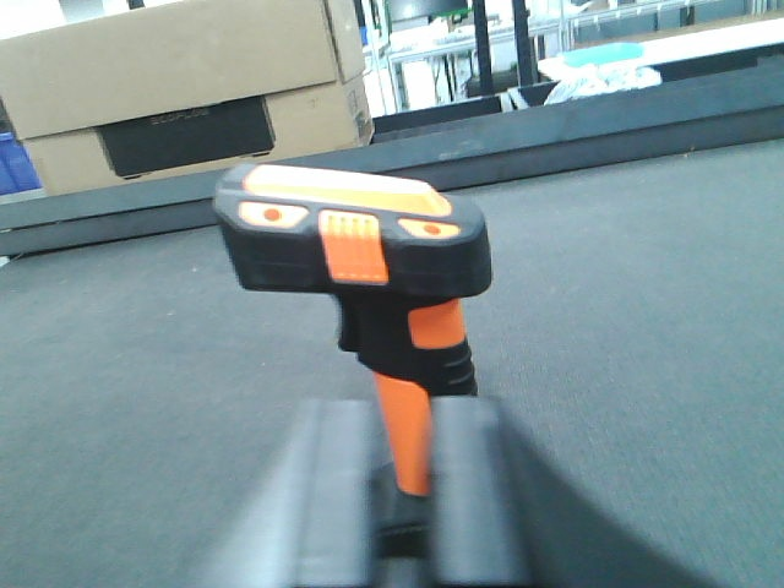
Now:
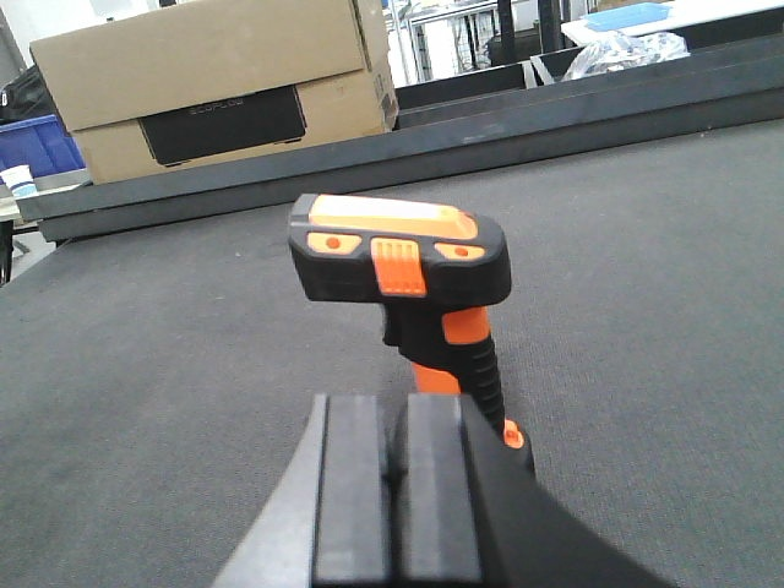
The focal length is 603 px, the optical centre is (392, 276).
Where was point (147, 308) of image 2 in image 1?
[89, 324]
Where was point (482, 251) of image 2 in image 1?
[456, 230]
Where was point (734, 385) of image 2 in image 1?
[743, 407]
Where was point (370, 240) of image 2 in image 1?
[318, 213]
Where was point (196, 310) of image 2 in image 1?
[142, 327]
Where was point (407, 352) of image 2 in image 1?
[367, 359]
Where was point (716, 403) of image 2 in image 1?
[723, 427]
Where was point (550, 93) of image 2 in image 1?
[529, 113]
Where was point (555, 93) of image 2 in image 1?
[534, 113]
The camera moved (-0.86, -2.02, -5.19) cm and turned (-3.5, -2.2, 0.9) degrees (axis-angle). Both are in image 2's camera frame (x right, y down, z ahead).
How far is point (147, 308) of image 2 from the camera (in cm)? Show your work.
Same point in image 1: (89, 324)
Lens distortion: small
With the camera's turn undone = (89, 324) rotated by (3.5, 2.2, -0.9) degrees = (119, 291)
Parallax in x = 119 − 147 = -28 px
Pixels from centre = 119 − 392 = -273 px
Depth = (focal length × move right − pixels from centre × move ahead) / parallax = (603 × (-0.86) − (-273) × (-5.19)) / (-28) = (-518.58 − 1416.87) / (-28) = -1935.45 / (-28) = 69.1 cm
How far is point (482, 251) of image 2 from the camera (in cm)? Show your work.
Same point in image 1: (456, 230)
Lens distortion: small
With the camera's turn undone = (456, 230) rotated by (3.5, 2.2, -0.9) degrees = (479, 191)
Parallax in y = 191 − 251 = -60 px
Pixels from centre = 191 − 276 = -85 px
Depth = (focal length × move down − pixels from centre × move ahead) / parallax = (603 × (-2.02) − (-85) × (-5.19)) / (-60) = (-1218.06 − 441.15) / (-60) = -1659.21 / (-60) = 27.7 cm
